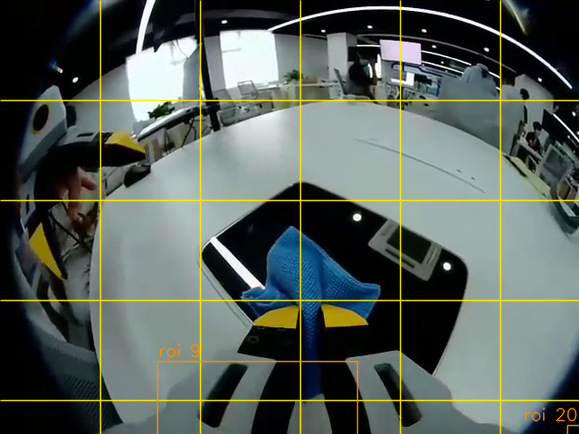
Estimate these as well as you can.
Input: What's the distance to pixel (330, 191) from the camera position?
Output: It's roughly 24.2 cm from the lens.
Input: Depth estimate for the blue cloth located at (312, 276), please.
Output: Approximately 12.2 cm.
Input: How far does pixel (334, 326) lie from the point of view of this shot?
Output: 7.9 cm.
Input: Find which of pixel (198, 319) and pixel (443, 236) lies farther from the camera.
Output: It's pixel (443, 236).
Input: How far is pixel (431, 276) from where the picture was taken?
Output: It's roughly 13.3 cm from the lens.
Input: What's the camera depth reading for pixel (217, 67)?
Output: It's roughly 316.9 cm from the lens.
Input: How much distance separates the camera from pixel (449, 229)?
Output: That's 17.5 cm.
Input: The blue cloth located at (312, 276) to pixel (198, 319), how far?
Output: I get 10.4 cm.
